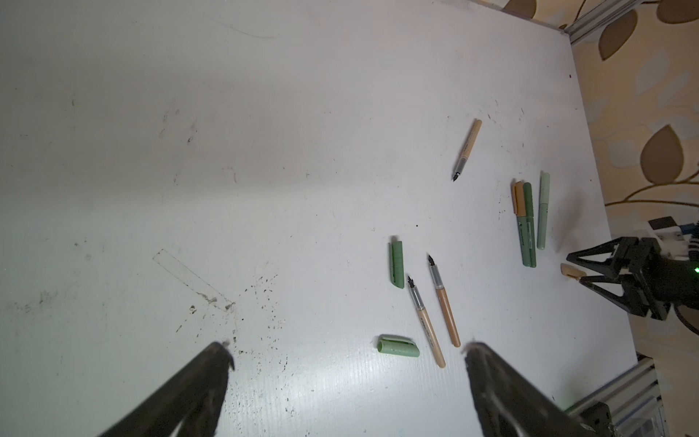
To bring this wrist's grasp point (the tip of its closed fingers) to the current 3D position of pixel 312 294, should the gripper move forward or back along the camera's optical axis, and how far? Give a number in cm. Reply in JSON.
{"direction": "forward", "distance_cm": 19.0}

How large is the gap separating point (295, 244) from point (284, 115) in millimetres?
147

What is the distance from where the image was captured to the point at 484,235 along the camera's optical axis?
0.396 m

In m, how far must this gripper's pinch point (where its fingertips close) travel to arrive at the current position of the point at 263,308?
0.196

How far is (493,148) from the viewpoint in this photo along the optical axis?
0.431 metres

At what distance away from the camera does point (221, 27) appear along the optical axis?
0.285 meters

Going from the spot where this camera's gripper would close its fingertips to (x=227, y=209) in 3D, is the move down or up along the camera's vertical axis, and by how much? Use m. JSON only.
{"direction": "up", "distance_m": 0.060}

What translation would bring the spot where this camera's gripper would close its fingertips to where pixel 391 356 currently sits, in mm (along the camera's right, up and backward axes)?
(55, -114, -216)

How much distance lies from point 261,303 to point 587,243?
0.630m

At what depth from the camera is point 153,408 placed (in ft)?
0.207

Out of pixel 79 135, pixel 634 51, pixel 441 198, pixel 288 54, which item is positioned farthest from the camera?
pixel 634 51

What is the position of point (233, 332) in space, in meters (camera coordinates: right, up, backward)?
(-0.118, -0.110, -0.251)

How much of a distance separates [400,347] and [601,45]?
0.808 m

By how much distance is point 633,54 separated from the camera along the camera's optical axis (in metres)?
0.536

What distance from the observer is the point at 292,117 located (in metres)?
0.303

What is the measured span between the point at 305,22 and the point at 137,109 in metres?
0.227

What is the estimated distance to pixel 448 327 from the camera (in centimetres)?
34.5

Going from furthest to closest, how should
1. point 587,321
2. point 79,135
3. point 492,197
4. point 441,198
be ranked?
point 587,321, point 492,197, point 441,198, point 79,135

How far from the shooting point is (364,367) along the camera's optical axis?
0.295 meters

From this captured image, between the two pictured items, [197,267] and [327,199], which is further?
[327,199]

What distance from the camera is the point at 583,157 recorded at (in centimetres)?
53.5

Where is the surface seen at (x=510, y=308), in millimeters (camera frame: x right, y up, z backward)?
(264, -138, -397)

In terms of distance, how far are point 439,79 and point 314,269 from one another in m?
0.353

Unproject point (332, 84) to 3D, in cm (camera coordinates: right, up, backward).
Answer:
(-2.2, 16.9, -33.0)

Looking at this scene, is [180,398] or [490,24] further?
[490,24]

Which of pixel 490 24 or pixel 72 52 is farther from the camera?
pixel 490 24

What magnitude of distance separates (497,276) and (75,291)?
0.514 meters
